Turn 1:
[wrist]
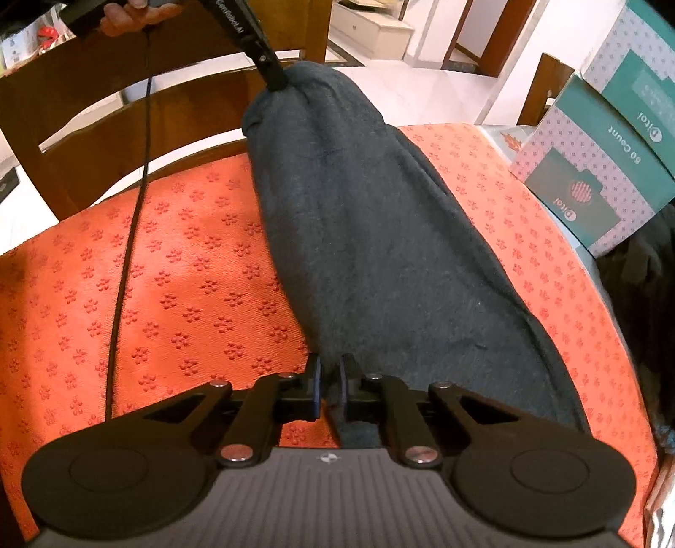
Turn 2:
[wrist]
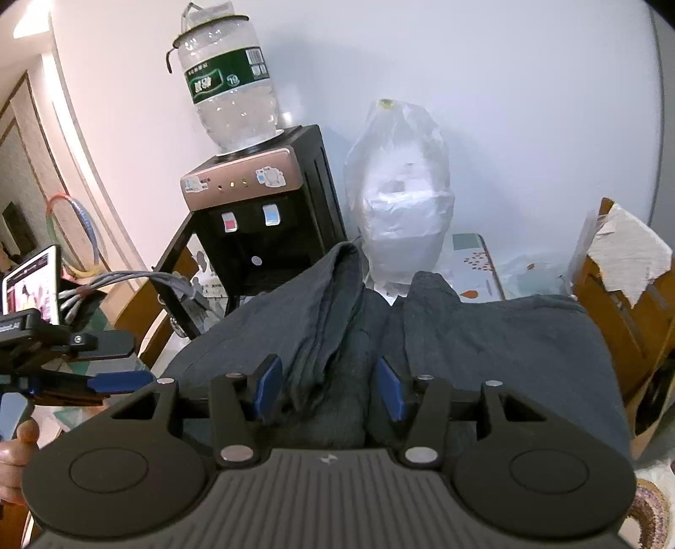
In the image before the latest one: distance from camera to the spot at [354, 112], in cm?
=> around 23.7 cm
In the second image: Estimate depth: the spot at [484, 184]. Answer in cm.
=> around 71.2 cm
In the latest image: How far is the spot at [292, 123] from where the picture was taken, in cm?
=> around 71.8 cm
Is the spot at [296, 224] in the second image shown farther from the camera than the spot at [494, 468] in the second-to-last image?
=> yes
